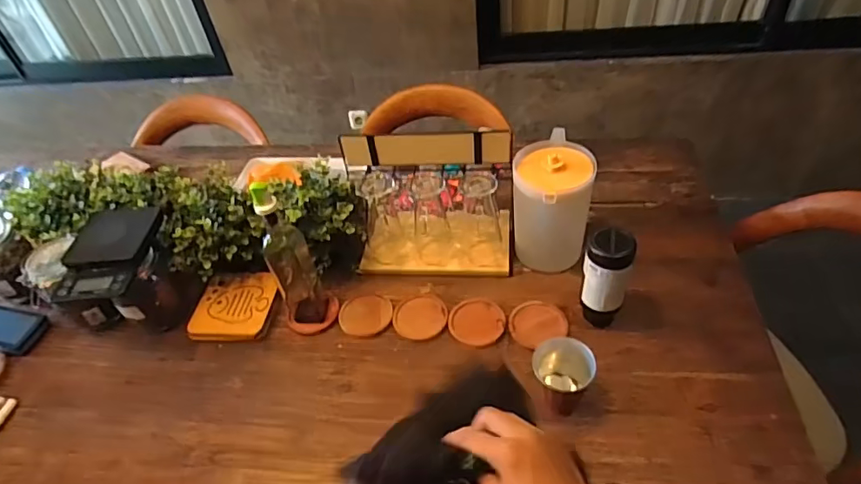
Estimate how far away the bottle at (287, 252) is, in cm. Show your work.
Opposite edges: (258, 181), (314, 323)
Real size ≈ 25.4 cm
Size in pixels = √((314 − 258)² + (323 − 181)²) = 153 px
Focal length ≈ 510 px
Distance from the camera = focal length × real size ÷ size in pixels = 510 × 25.4 ÷ 153 = 84.7 cm
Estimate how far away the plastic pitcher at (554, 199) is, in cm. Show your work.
Opposite edges: (556, 126), (556, 272)
Real size ≈ 26.7 cm
Size in pixels = 272 − 126 = 146 px
Distance from the camera = focal length × real size ÷ size in pixels = 510 × 26.7 ÷ 146 = 93.3 cm
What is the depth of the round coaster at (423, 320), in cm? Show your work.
Opposite edges: (393, 317), (447, 317)
Real size ≈ 9.9 cm
Size in pixels = 447 − 393 = 54 px
Distance from the camera = focal length × real size ÷ size in pixels = 510 × 9.9 ÷ 54 = 93.5 cm
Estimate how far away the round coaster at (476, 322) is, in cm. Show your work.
Opposite edges: (447, 322), (506, 322)
Real size ≈ 10.4 cm
Size in pixels = 506 − 447 = 59 px
Distance from the camera = focal length × real size ÷ size in pixels = 510 × 10.4 ÷ 59 = 89.9 cm
